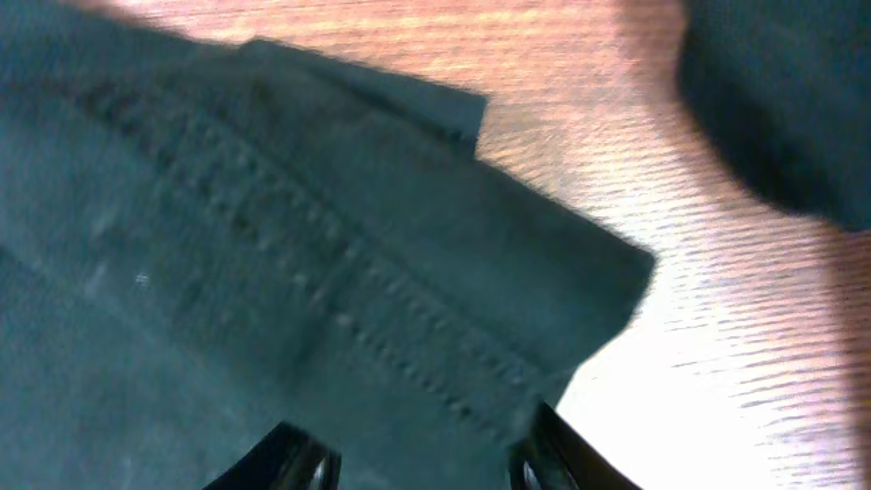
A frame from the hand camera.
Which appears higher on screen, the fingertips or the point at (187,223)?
the point at (187,223)
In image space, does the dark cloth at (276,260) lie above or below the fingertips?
above
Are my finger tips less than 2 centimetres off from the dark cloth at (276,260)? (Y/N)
N
